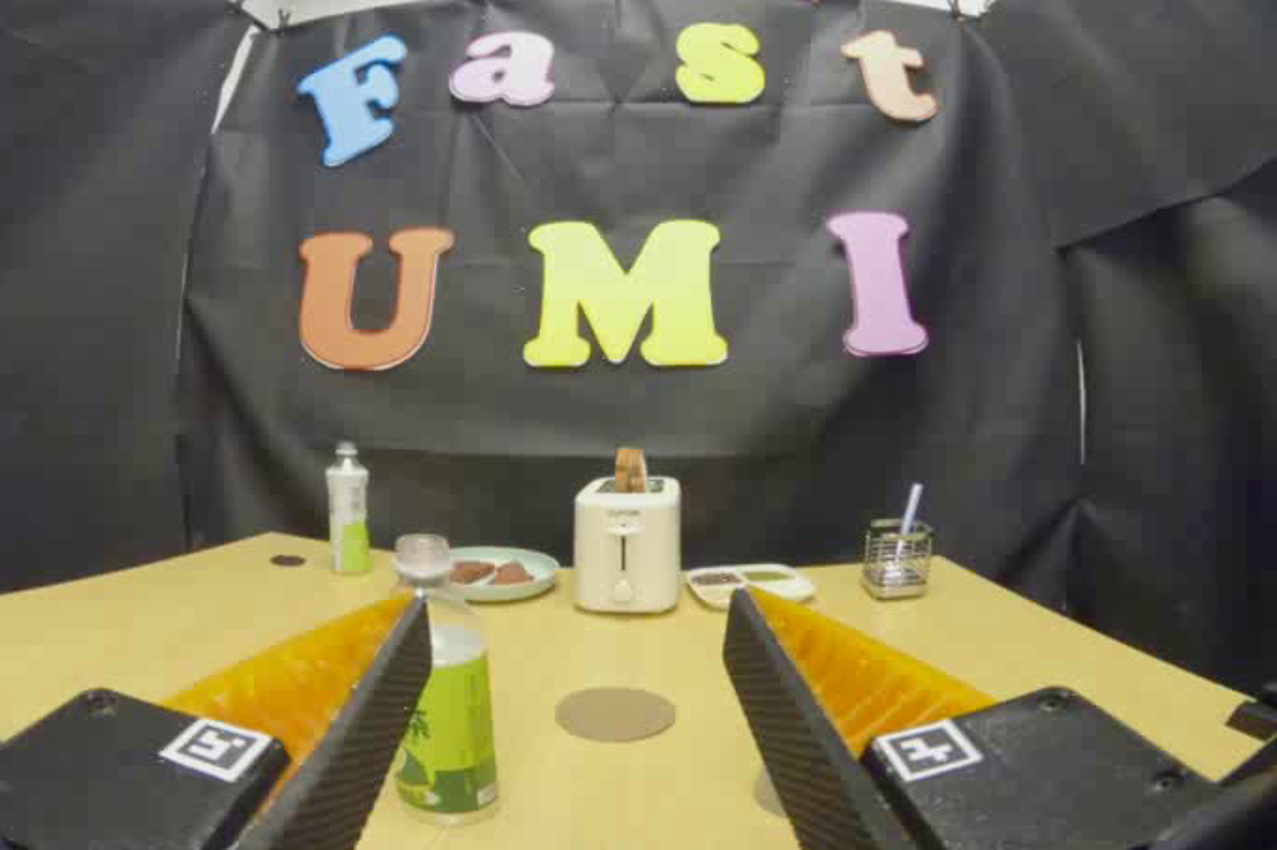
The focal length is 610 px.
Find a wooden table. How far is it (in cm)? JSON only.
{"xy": [106, 634], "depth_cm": 39.3}
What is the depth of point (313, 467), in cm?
101.7
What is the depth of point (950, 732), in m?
0.060
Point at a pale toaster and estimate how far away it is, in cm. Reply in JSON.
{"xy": [627, 544], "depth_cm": 65.9}
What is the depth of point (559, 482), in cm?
97.1
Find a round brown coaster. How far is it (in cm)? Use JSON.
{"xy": [615, 715], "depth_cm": 39.8}
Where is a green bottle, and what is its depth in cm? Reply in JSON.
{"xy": [422, 557], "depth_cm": 27.5}
